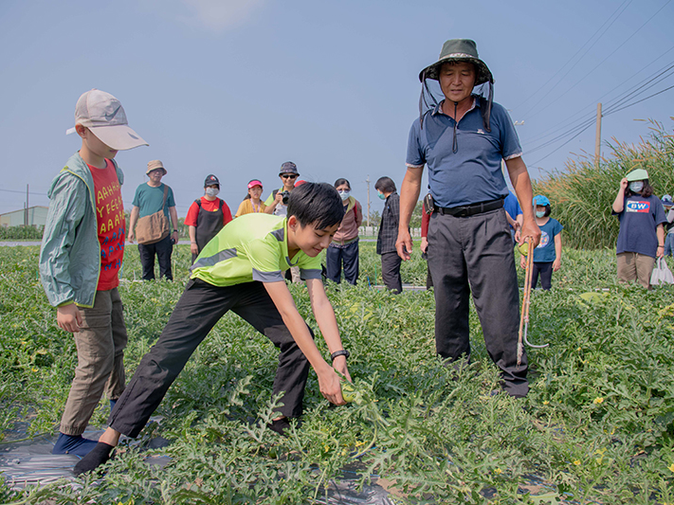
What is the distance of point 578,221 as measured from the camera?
15.2 m

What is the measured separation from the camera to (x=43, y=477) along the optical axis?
2.22 m

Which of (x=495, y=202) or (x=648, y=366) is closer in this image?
(x=648, y=366)

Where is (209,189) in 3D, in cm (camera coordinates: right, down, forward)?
(-202, -101, 738)

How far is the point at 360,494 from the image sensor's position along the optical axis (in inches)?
83.6

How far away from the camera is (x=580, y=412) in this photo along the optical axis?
256cm

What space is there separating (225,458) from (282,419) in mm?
533

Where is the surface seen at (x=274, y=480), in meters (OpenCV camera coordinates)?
(-0.27, 0.99, 2.00)

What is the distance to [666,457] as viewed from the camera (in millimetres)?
2078

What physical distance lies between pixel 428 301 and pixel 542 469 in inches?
115

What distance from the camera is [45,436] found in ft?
8.75

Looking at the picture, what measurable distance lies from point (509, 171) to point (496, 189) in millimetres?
252

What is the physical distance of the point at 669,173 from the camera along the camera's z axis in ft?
38.9

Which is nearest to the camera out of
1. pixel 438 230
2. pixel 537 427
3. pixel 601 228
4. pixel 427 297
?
pixel 537 427

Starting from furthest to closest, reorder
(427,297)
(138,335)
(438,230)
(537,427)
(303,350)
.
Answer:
(427,297) → (138,335) → (438,230) → (537,427) → (303,350)

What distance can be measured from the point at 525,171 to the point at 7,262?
1413 cm

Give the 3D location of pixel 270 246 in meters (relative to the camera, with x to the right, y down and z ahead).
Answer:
(-0.32, -0.03, 2.22)

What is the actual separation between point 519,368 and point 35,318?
400cm

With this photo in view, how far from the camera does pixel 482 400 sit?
2974 millimetres

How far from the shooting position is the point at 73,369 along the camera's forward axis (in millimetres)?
3379

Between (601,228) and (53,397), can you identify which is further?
(601,228)

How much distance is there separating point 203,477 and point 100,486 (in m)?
0.43
